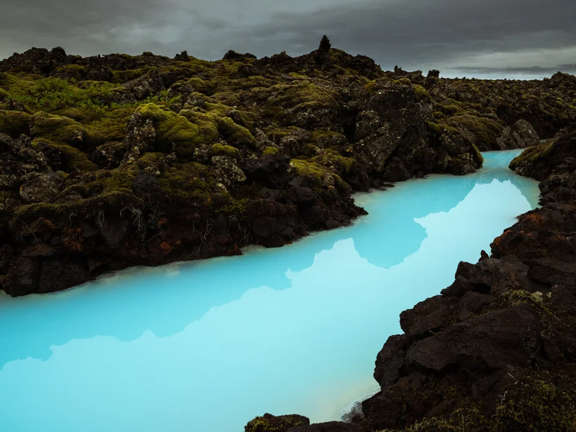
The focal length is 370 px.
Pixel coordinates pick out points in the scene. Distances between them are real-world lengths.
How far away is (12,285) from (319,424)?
14.1 metres

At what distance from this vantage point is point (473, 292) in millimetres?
8420

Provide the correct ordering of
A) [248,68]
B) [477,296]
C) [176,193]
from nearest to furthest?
[477,296] → [176,193] → [248,68]

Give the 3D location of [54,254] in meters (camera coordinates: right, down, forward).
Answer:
(-9.65, 1.57, 15.25)

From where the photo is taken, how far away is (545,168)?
33.9m

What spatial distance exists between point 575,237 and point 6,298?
19.9 m

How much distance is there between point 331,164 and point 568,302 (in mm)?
22404

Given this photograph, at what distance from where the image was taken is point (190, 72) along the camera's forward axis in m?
54.0

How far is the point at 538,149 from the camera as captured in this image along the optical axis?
36.9m

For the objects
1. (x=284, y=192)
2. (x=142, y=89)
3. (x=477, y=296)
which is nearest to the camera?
(x=477, y=296)

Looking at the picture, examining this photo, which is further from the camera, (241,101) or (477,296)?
(241,101)

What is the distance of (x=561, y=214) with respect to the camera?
14107mm

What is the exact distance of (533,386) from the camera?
4.80 meters

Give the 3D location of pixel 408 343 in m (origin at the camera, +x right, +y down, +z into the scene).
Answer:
(2.83, 3.00, 8.56)

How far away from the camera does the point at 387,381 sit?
7785 mm

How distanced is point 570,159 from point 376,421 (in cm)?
3204

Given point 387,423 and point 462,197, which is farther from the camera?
point 462,197

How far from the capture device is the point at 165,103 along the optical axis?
2869cm

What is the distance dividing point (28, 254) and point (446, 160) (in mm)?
36403

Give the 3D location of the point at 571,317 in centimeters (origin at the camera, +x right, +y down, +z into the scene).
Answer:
(513, 184, 655)

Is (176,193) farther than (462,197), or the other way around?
(462,197)

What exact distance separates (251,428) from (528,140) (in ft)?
225

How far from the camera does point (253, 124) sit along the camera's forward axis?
30180mm
